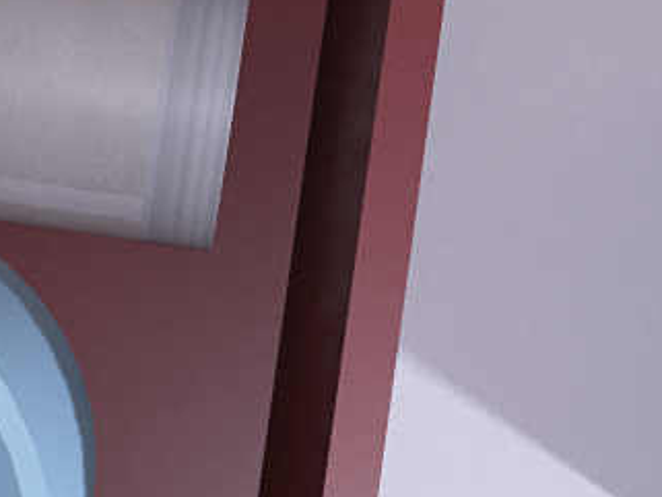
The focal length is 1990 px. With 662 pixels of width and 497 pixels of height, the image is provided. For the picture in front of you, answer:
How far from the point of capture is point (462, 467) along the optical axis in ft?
1.477

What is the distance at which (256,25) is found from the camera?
45.6cm

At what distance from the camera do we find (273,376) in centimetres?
44.6

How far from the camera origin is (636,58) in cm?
46.6

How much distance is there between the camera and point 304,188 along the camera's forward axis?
439mm

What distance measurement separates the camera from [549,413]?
1.489 feet

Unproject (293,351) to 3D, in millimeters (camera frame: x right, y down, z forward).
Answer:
(-7, 20, 390)

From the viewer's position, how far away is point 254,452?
1.455 feet

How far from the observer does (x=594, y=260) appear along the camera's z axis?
459 mm

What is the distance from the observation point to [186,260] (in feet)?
1.469
